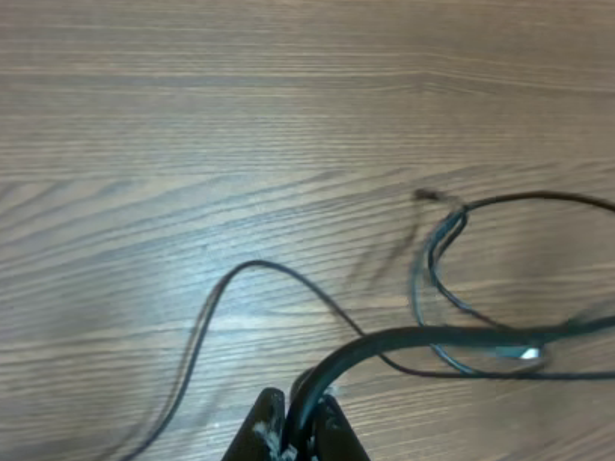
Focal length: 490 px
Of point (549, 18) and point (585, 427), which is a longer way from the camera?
Point (549, 18)

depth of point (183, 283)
Roughly 39.7 centimeters

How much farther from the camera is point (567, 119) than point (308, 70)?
Roughly 9.5 centimeters

